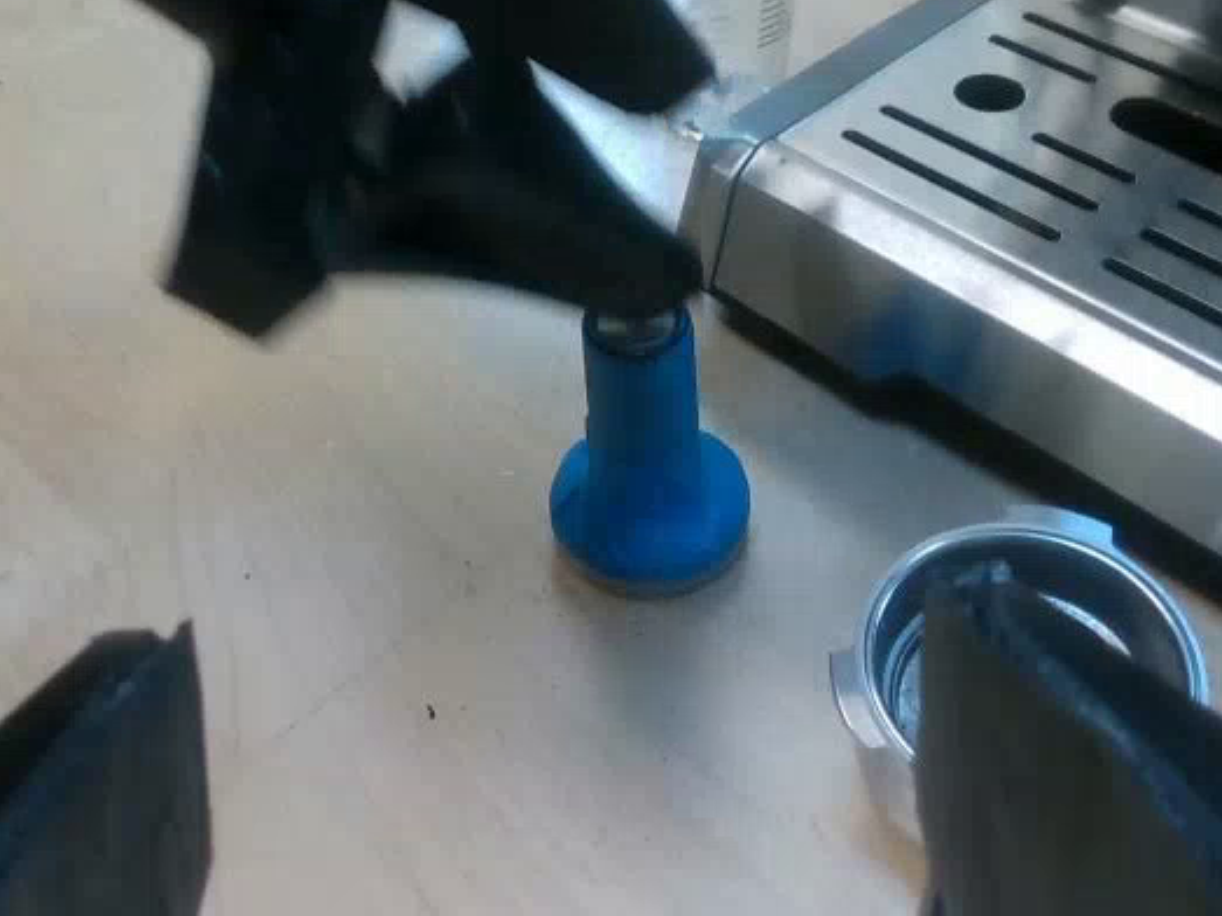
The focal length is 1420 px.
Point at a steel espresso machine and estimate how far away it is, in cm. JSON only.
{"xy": [994, 204], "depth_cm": 35.6}
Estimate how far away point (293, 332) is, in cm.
42.9
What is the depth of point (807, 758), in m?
0.32
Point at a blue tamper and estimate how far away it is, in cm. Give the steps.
Pixel: (646, 494)
Opposite edges: (568, 452), (732, 452)
Span in the image = 732 - 568 = 164 px
True span ~ 4.2 cm
Depth = focal length * true span / span in the image = 1420 * 4.2 / 164 = 36.4 cm
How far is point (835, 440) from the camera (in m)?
0.38
